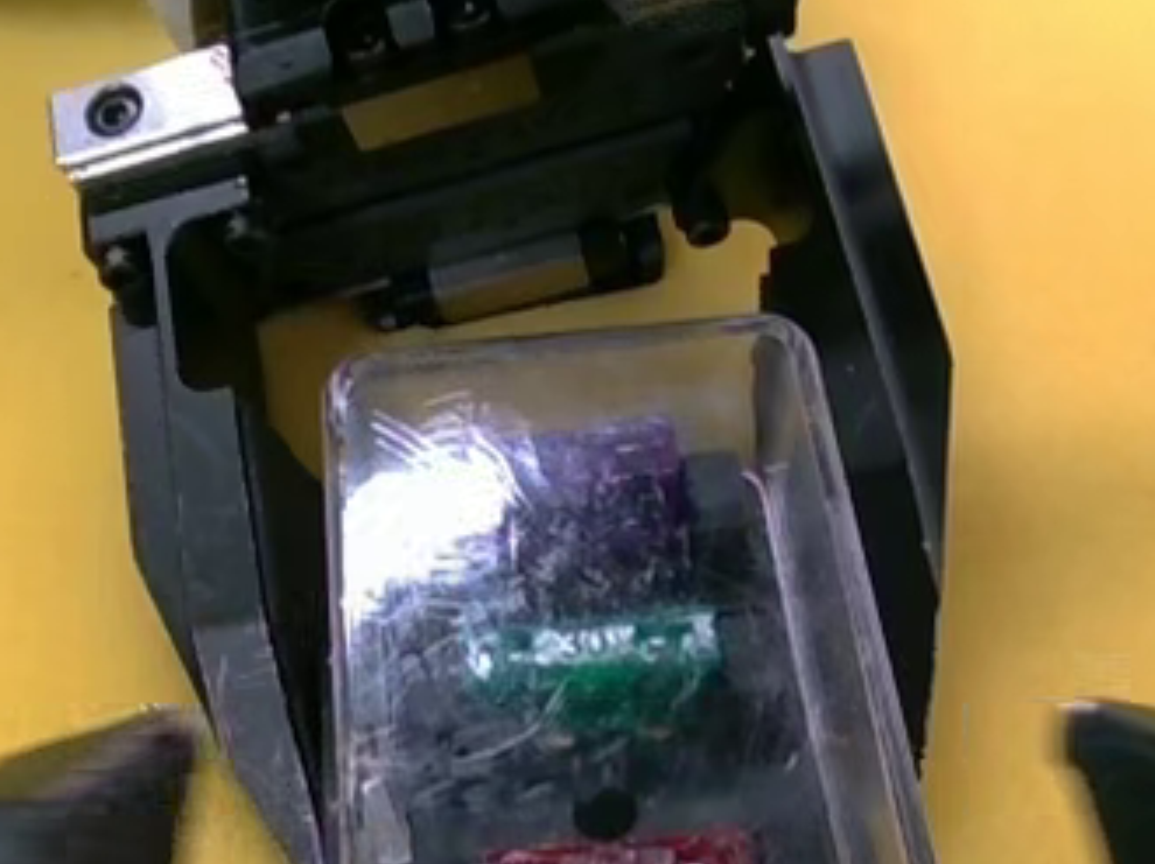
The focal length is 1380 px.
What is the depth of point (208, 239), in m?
0.15
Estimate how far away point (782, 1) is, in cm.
13.7
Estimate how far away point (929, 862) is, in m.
0.11
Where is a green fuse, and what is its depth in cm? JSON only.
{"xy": [621, 673], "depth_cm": 12.2}
